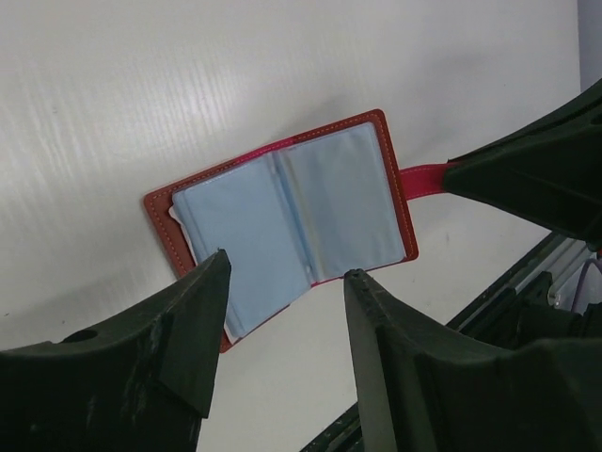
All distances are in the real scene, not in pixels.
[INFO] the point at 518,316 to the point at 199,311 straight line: 0.47 m.
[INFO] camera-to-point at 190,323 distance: 0.10 m.
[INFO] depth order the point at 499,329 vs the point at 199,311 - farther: The point at 499,329.
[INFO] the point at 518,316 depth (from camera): 0.46 m.
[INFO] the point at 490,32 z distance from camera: 0.39 m.
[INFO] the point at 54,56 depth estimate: 0.17 m.
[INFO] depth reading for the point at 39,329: 0.17 m.
